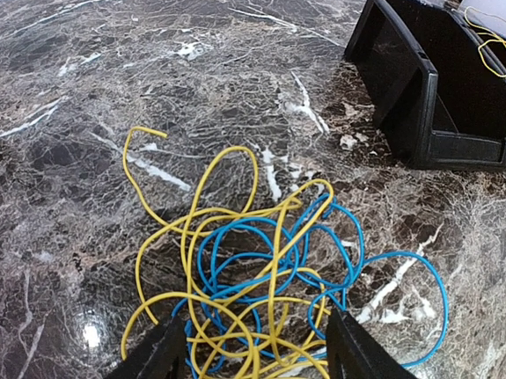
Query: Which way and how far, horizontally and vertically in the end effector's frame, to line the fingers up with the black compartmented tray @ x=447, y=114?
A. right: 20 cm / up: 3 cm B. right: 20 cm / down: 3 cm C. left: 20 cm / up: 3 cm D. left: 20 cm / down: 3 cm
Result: A
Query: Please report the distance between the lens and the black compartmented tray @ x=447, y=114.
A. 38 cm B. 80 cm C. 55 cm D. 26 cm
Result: D
